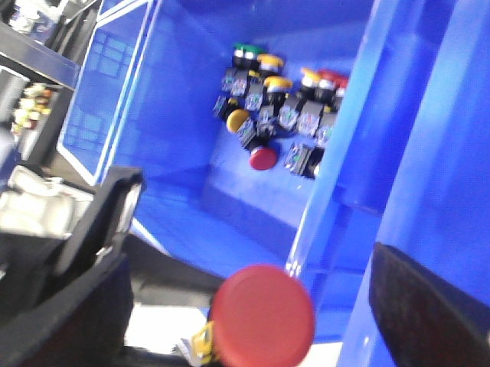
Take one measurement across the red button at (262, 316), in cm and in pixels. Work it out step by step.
Real size ≈ 3.6 cm
Endpoints: (211, 316), (313, 316)
Size in pixels = 313 − 211 = 102 px
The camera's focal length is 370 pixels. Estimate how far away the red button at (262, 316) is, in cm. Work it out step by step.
Depth = focal length × real size / size in pixels = 370 × 3.6 / 102 = 13.1 cm
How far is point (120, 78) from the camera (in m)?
0.930
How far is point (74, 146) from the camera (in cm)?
87.6
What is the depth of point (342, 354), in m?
0.164
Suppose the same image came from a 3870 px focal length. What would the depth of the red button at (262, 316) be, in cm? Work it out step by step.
Depth = focal length × real size / size in pixels = 3870 × 3.6 / 102 = 136.6 cm
